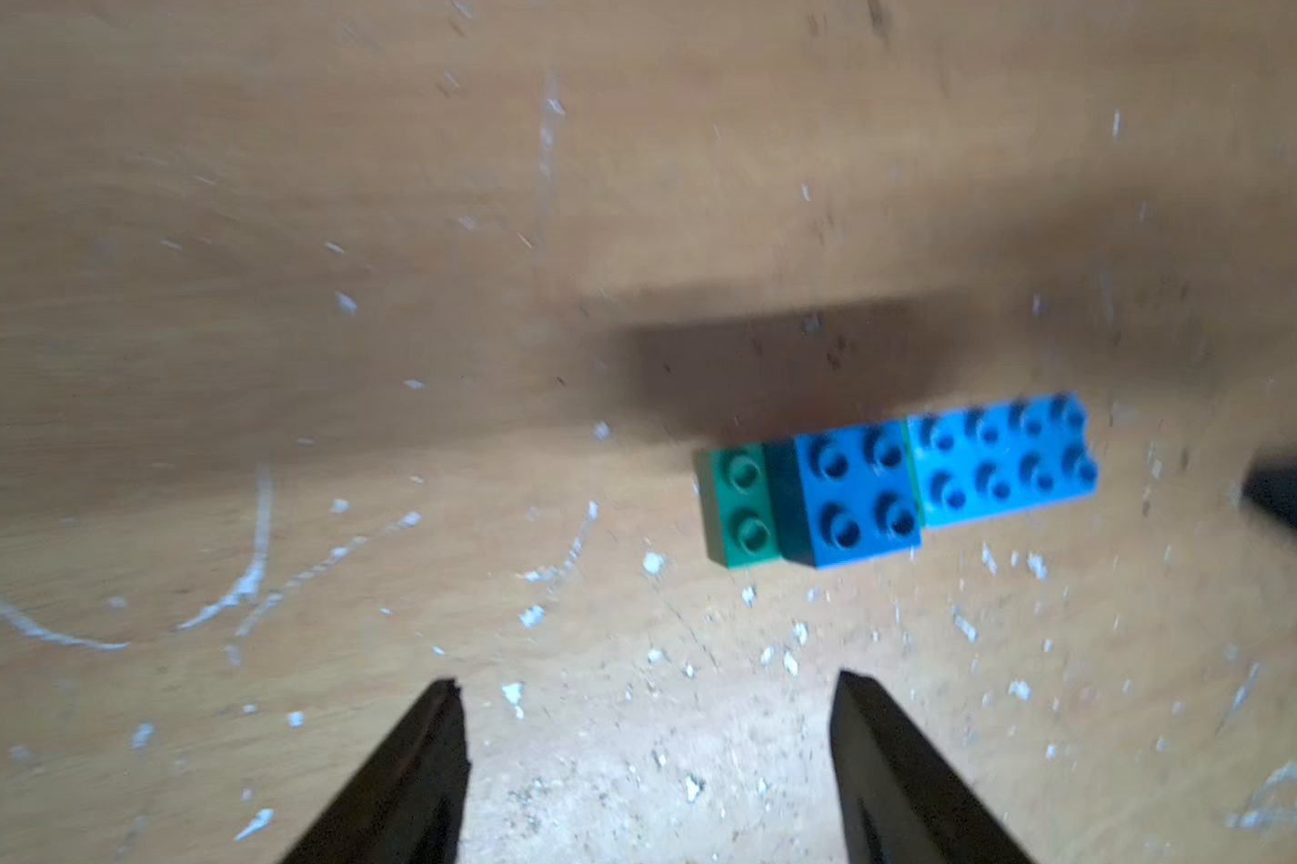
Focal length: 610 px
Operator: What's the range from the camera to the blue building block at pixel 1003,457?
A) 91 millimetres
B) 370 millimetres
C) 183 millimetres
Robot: C
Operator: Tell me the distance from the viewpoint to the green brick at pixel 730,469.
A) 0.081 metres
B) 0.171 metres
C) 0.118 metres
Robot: B
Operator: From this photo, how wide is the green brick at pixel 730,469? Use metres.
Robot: 0.019 metres
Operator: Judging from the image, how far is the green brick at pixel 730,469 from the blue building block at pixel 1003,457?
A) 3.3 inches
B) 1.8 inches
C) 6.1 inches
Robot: A
